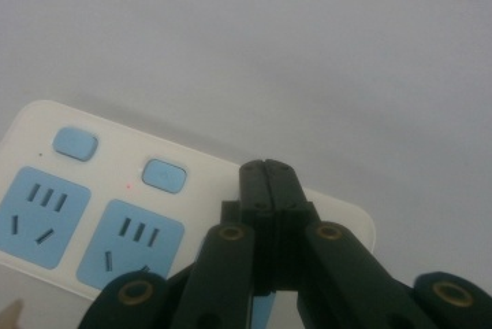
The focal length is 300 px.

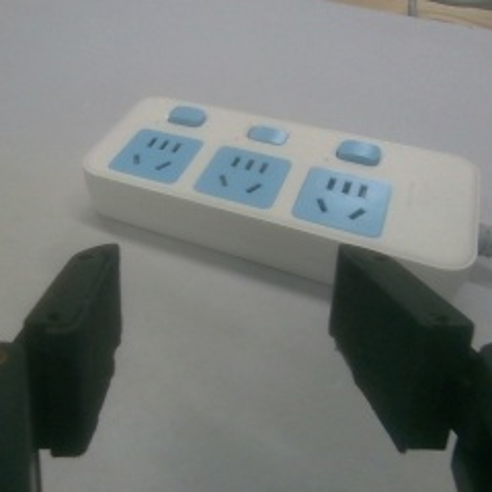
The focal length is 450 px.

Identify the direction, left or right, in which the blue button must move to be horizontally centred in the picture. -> left
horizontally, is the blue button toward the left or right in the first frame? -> left
